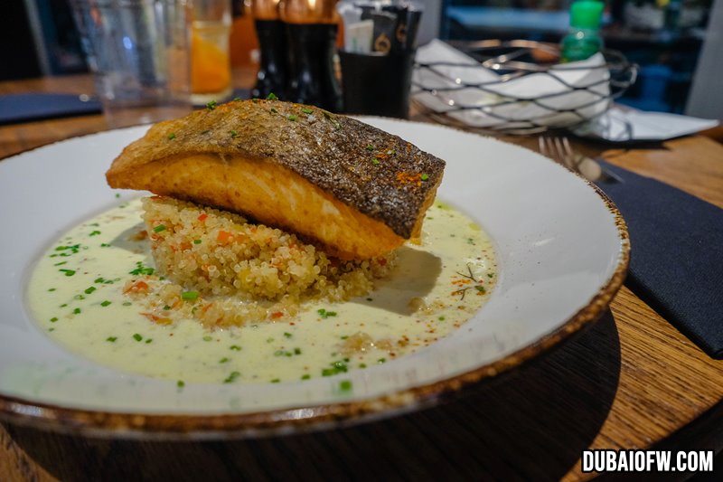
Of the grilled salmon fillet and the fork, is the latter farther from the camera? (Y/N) Y
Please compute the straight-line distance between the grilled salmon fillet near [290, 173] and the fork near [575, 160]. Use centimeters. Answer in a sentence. Going straight from the grilled salmon fillet near [290, 173] to the fork near [575, 160] covers 24.6cm.
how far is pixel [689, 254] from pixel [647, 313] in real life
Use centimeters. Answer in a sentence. The straight-line distance between pixel [647, 313] and pixel [689, 254] is 4.7cm.
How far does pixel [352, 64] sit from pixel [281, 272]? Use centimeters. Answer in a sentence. Pixel [352, 64] lies at a distance from pixel [281, 272] of about 25.7cm.
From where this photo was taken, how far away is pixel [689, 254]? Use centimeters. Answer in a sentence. Looking through the camera, pixel [689, 254] is about 33.5cm away.
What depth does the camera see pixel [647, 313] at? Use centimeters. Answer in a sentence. The photo places pixel [647, 313] at a depth of 30.8cm.
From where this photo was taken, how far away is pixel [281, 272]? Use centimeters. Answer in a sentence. The range from the camera to pixel [281, 272] is 31.7cm.
